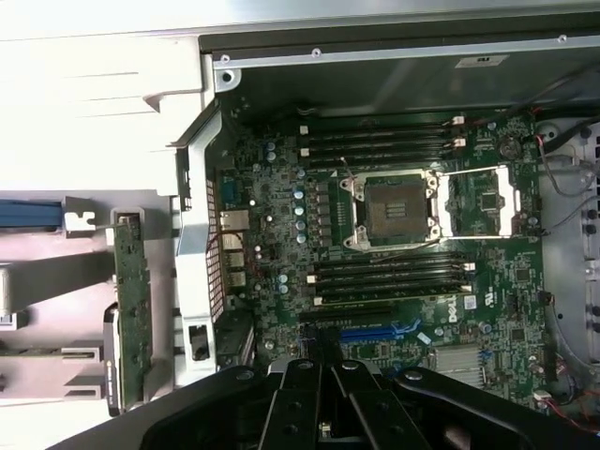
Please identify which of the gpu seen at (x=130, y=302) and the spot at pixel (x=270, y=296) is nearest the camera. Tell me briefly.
The gpu seen at (x=130, y=302), it seems.
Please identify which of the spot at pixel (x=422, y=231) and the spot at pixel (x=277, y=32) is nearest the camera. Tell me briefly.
The spot at pixel (x=277, y=32), it seems.
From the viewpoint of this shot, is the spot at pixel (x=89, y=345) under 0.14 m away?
no
